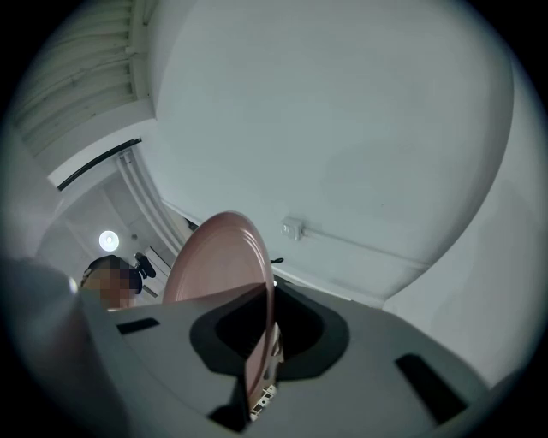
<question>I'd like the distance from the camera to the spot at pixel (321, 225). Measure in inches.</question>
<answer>19 in</answer>
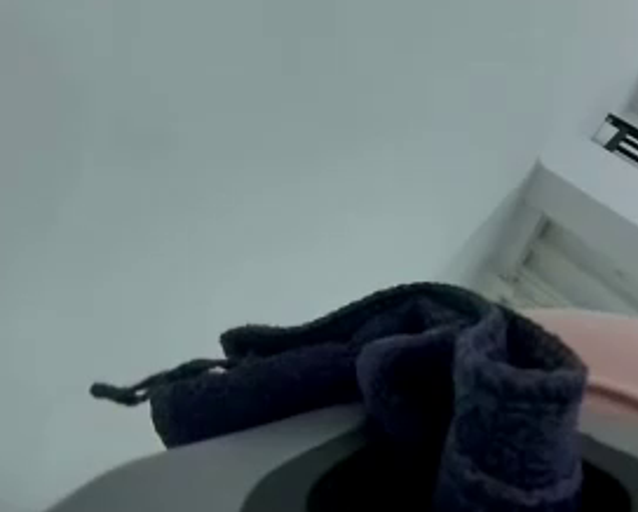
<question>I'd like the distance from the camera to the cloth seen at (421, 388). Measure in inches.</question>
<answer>3 in</answer>
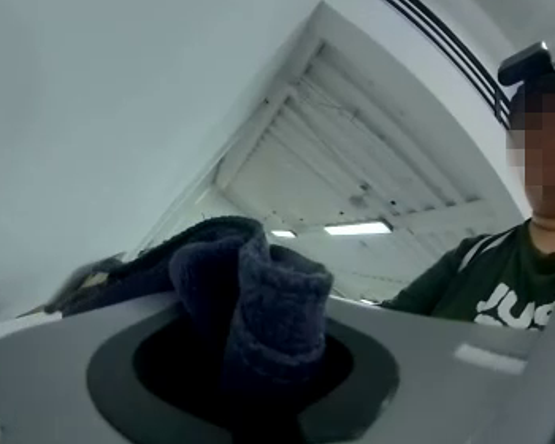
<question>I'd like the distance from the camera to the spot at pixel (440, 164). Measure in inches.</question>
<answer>71 in</answer>
